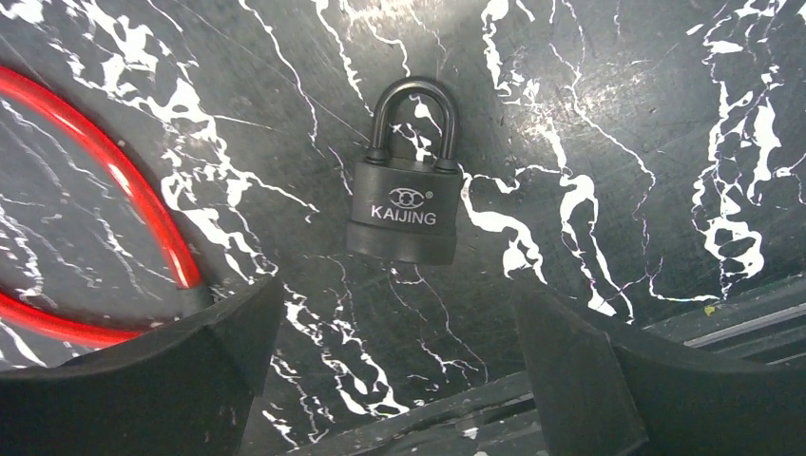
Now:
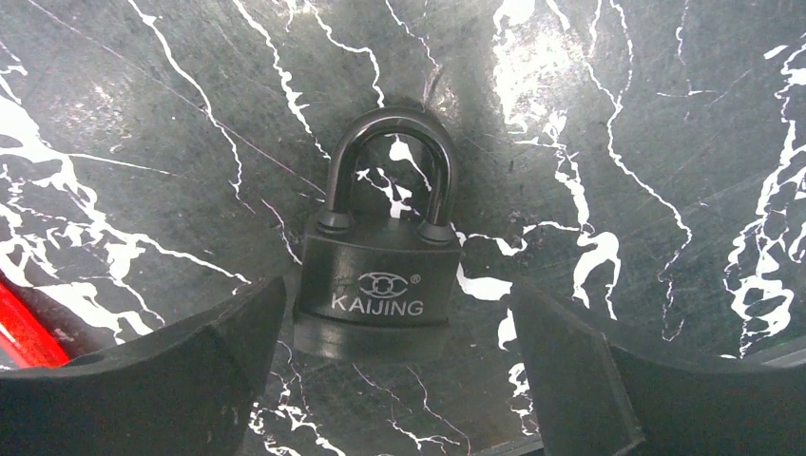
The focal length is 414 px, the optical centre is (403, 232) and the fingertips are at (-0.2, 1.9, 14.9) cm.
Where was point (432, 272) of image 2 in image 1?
[441, 189]
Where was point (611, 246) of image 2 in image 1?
[588, 187]
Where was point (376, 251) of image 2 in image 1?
[401, 172]
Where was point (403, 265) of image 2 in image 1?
[420, 183]
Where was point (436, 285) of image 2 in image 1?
[445, 201]
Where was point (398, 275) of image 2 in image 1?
[417, 191]
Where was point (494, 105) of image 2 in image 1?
[486, 76]
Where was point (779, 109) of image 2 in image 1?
[709, 73]
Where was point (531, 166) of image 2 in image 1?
[517, 121]
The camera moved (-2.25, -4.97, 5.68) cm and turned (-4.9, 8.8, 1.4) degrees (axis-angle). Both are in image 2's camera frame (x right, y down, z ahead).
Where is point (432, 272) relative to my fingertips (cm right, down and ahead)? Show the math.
Same point in image 1: (441, 189)
Lens distortion: small
Without the rotation = (441, 189) rotated by (4.9, -8.8, -1.4) degrees = (376, 153)
Disparity in y = 153 - 272 = -119 px
Pixels from centre = 153 - 232 = -79 px
Depth = (focal length * move down - pixels from centre * move ahead) / disparity = (414 * (-4.97) - (-79) * 5.68) / (-119) = (-2057.58 - (-448.72)) / (-119) = -1608.86 / (-119) = 13.5 cm
Right of the camera = (x - centre x) * depth / focal length = (432 - 403) * 13.5 / 414 = 0.9 cm
Down from the camera = (y - centre y) * depth / focal length = (272 - 232) * 13.5 / 414 = 1.3 cm
Offset = (right, down, depth) - fingertips = (0.9, 1.3, 13.5) - (-0.2, 1.9, 14.9) = (1.1, -0.6, -1.4) cm
Between the fingers? maybe
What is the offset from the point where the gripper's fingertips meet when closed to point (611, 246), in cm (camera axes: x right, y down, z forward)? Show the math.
Same point in image 1: (588, 187)
Lens distortion: small
Without the rotation = (588, 187) rotated by (4.9, -8.8, -1.4) degrees = (516, 151)
Disparity in x = 516 - 611 = -95 px
Pixels from centre = 516 - 403 = 113 px
Depth = (focal length * move right - pixels from centre * move ahead) / disparity = (414 * (-2.25) - 113 * 5.68) / (-95) = (-931.5 - 641.84) / (-95) = -1573.34 / (-95) = 16.6 cm
Right of the camera = (x - centre x) * depth / focal length = (611 - 403) * 16.6 / 414 = 8.3 cm
Down from the camera = (y - centre y) * depth / focal length = (246 - 232) * 16.6 / 414 = 0.6 cm
Offset = (right, down, depth) - fingertips = (8.3, 0.6, 16.6) - (-0.2, 1.9, 14.9) = (8.5, -1.3, 1.7) cm
Between the fingers? no
